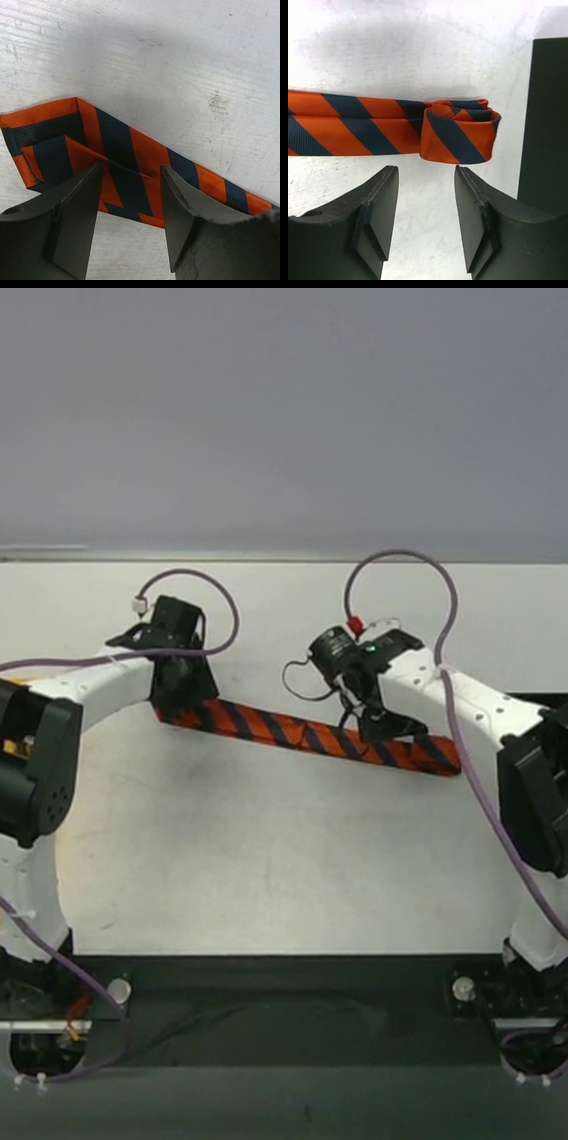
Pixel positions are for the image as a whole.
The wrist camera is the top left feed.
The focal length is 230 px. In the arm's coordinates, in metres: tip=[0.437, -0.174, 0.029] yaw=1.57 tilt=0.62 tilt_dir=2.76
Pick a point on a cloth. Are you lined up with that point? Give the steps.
Cloth: pixel (130, 175)
Going straight down, the gripper lands at: (126, 161)
Offset right in the image: about 0.002 m
Offset up in the image: about -0.010 m
Image right, in the arm's axes = (cos(yaw), sin(yaw)) = (cos(1.57), sin(1.57)) = (0.001, 1.000)
Image up, in the arm's axes = (-sin(yaw), cos(yaw)) = (-1.000, 0.001)
Move = offset right * image right + offset up * image up = 0.002 * (0.001, 1.000) + (-0.010) * (-1.000, 0.001) = (0.010, 0.002) m
Target = tip + move = (0.437, -0.174) + (0.010, 0.002) = (0.447, -0.172) m
Distance to move = sqrt(0.010^2 + 0.002^2) = 0.010 m
Lined up (within 0.02 m)? 0.010 < 0.02, so yes
